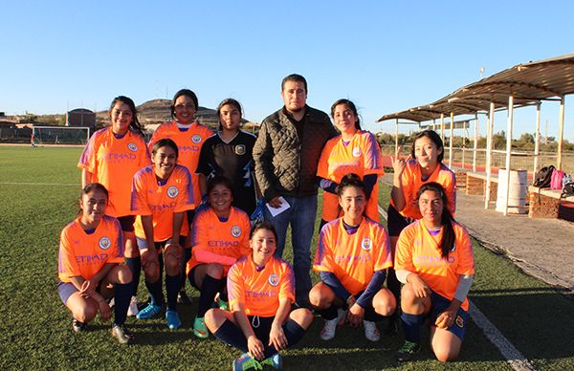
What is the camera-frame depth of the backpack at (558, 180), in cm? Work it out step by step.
Edges: (557, 169), (555, 190)
Physical size across the line of sight ≈ 38.0 cm
Apparent size = √((557 - 555)² + (190 - 169)²) = 21 px
Focal length ≈ 460 px
Distance = focal length · physical size / apparent size = 460 · 38.0 / 21 = 832.4 cm
